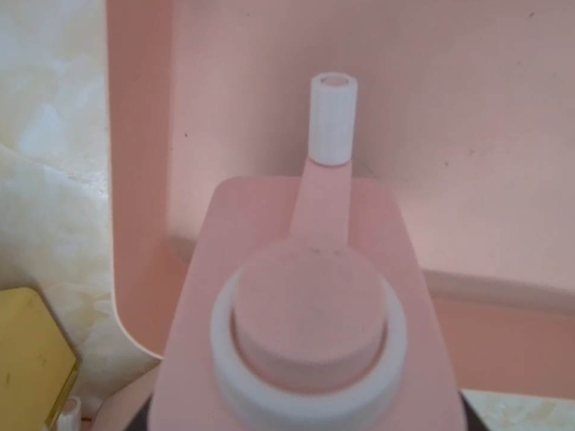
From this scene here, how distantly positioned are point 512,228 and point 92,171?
0.186m

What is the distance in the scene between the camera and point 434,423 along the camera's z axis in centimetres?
6.9

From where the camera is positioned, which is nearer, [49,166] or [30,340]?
[49,166]

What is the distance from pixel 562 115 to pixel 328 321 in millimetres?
144

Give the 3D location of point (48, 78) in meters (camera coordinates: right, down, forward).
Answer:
(-0.089, -0.048, 0.148)

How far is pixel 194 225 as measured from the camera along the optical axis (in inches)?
7.12

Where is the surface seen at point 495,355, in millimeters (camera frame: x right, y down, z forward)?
(97, 60, 191)

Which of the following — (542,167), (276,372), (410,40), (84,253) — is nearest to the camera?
(276,372)

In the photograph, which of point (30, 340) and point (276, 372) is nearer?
point (276, 372)

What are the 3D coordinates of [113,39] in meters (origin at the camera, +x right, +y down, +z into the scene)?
(-0.046, -0.044, 0.104)

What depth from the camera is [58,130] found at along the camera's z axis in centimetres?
15.9

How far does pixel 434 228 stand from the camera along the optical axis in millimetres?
182

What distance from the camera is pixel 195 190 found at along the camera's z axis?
0.171m

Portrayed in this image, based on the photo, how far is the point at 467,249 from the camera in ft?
0.621

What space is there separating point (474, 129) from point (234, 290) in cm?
12.5

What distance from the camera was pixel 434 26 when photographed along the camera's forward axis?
5.34 inches

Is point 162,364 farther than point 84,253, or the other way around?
point 84,253

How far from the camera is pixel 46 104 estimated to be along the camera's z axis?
0.154m

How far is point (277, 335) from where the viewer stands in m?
0.066

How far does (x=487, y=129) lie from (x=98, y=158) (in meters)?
0.158

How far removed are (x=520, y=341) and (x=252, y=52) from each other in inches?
7.03

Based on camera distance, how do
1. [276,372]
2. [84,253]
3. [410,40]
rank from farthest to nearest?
[84,253]
[410,40]
[276,372]

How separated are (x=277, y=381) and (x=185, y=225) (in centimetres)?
12.5
